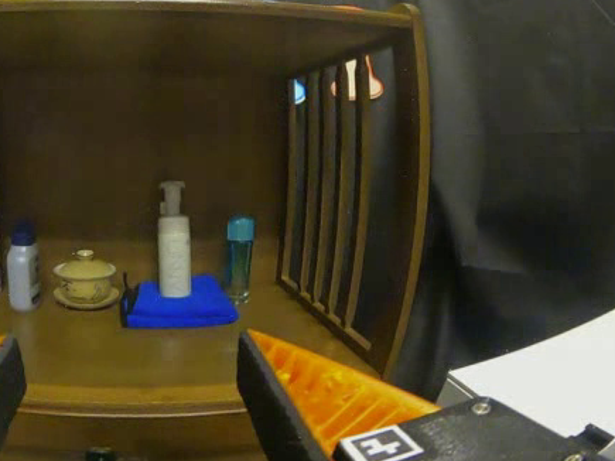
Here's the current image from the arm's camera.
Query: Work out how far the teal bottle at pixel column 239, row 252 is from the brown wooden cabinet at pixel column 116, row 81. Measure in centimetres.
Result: 33.6 centimetres
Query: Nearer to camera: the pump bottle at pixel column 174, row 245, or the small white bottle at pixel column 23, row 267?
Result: the small white bottle
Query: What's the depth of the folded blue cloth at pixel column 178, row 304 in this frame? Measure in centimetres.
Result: 57.8 centimetres
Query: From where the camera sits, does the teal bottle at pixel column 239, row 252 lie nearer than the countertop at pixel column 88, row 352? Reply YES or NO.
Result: NO
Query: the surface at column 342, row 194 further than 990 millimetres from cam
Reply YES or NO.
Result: NO
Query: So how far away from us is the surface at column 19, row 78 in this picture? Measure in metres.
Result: 0.539 metres
